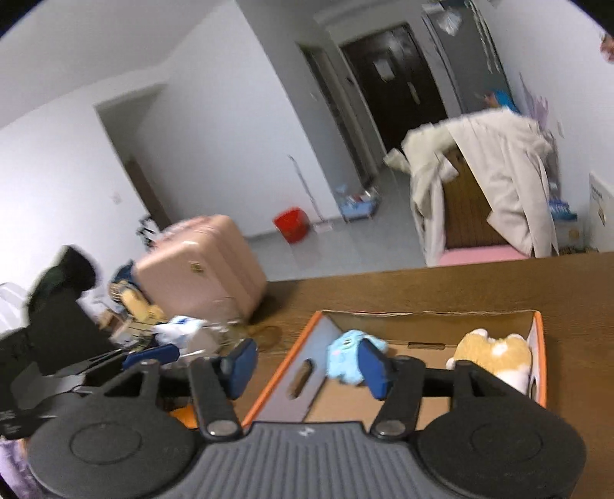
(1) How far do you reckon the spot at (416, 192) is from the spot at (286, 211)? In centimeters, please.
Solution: 231.8 cm
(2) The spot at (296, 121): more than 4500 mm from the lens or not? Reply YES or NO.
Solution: NO
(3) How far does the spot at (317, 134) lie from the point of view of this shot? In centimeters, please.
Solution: 266.8 cm
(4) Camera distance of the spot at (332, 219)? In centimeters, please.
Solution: 295.7 cm
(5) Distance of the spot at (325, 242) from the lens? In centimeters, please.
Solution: 273.2 cm
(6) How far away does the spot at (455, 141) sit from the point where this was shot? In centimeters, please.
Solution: 78.0 cm
